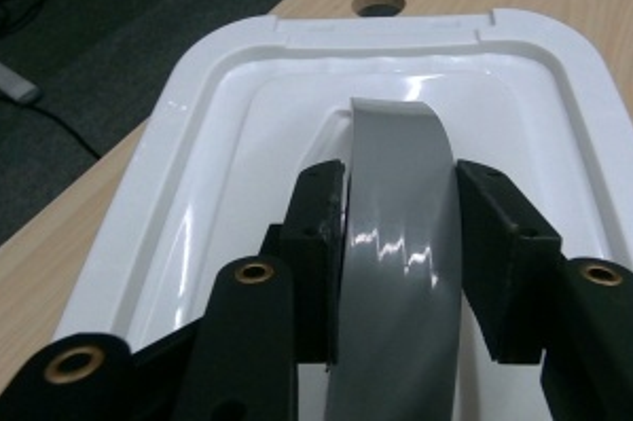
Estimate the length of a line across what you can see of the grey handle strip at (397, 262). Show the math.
True size: about 2.2 cm
Opposite edges: (346, 258), (460, 269)
Size in the image = sqrt((460 - 346)^2 + (269 - 258)^2) = 115 px
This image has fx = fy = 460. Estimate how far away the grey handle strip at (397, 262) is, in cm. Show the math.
Depth = focal length * true size / size in the image = 460 * 2.2 / 115 = 8.8 cm
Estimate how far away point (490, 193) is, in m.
0.086
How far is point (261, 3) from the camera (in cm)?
159.9
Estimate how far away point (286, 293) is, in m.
0.065
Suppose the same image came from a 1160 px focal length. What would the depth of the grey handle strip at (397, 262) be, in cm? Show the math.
Depth = focal length * true size / size in the image = 1160 * 2.2 / 115 = 22.2 cm
